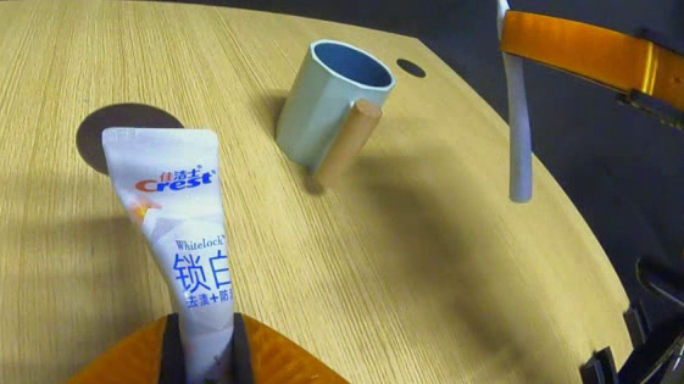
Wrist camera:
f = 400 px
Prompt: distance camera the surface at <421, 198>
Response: 423 mm

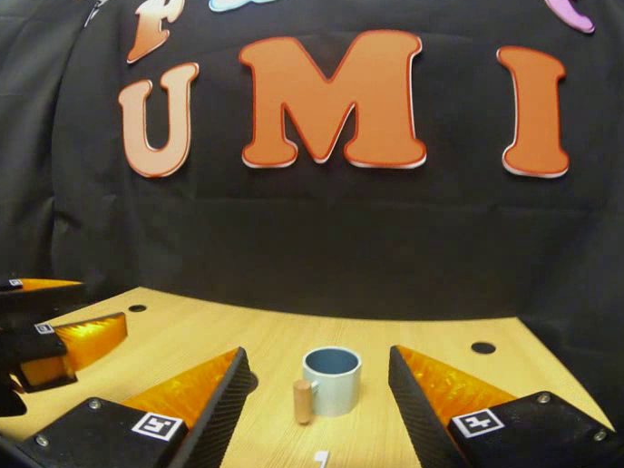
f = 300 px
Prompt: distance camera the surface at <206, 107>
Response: 544 mm

